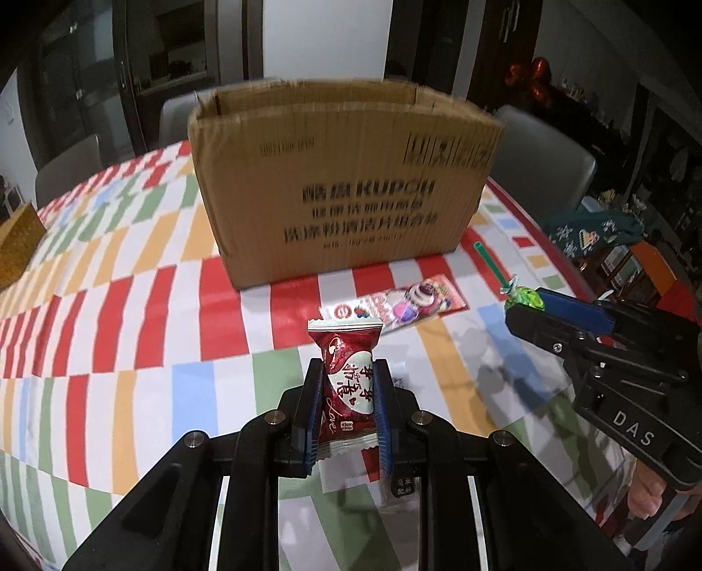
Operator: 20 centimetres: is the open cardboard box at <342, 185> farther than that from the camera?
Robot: no
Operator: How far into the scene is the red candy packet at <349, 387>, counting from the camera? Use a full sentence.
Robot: Looking through the camera, the red candy packet at <349, 387> is about 10.6 centimetres away.
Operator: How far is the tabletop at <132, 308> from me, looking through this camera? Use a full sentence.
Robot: In this image, the depth of the tabletop at <132, 308> is roughly 20.8 centimetres.
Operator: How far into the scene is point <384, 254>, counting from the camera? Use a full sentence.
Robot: The camera's distance to point <384, 254> comes out to 24.7 centimetres.
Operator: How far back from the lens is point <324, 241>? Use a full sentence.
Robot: As far as I can tell, point <324, 241> is 21.1 centimetres from the camera.
